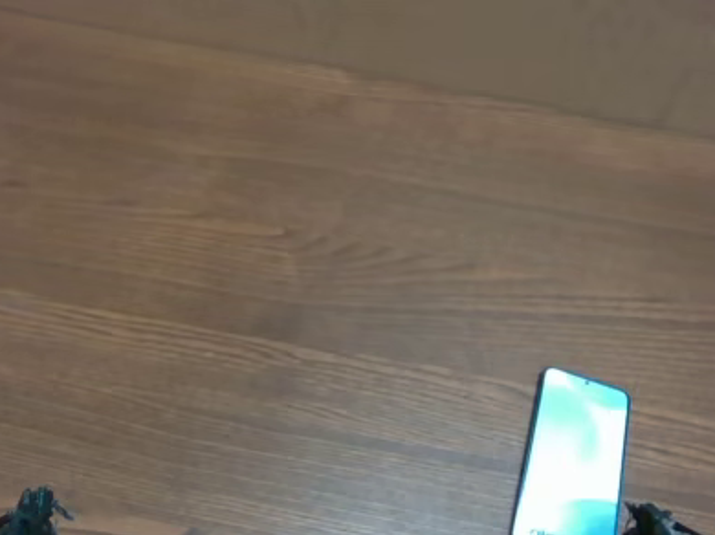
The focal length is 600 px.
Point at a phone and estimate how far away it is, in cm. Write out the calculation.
Pixel: (572, 469)
Edges: (525, 463), (623, 481)
Apparent size = sqrt((623 - 525)^2 + (481 - 463)^2) = 100 px
Physical size ≈ 7.8 cm
Distance = focal length * physical size / apparent size = 600 * 7.8 / 100 = 46.8 cm
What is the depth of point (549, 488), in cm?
45.6
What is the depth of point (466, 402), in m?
0.495
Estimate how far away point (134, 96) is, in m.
0.646
